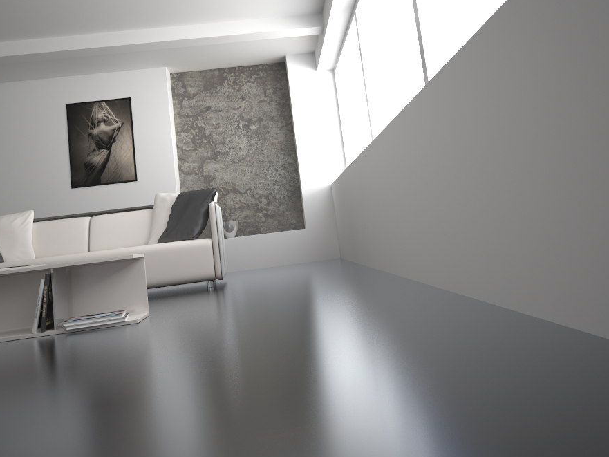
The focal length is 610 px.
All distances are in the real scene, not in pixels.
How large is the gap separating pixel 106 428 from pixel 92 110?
6534 millimetres

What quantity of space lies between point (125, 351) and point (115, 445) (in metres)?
1.07

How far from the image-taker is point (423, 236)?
9.65 ft

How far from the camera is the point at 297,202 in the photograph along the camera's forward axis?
24.5ft

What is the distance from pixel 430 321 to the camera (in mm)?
1895

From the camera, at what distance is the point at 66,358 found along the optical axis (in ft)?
6.96

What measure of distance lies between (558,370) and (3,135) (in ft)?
23.8

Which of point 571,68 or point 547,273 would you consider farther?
point 547,273

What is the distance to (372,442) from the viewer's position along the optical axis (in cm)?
92

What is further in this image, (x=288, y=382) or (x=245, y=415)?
(x=288, y=382)

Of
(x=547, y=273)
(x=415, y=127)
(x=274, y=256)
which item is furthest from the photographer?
(x=274, y=256)

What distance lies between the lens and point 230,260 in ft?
23.5

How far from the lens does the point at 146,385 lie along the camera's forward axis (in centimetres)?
152

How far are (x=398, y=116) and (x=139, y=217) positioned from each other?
2997mm

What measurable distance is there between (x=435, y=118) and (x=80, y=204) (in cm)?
560

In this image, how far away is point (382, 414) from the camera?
1.04m

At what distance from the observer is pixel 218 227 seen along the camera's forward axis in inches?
190

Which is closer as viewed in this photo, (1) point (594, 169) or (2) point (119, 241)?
(1) point (594, 169)

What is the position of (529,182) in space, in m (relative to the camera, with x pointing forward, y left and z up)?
(1.63, -0.61, 0.12)

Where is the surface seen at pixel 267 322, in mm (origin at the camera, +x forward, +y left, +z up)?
(2366, 137, -348)

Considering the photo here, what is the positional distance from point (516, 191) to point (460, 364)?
2.07 ft

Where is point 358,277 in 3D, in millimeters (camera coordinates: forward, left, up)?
(3969, -346, -309)

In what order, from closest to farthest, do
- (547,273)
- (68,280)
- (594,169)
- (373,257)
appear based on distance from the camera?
(594,169) < (547,273) < (68,280) < (373,257)
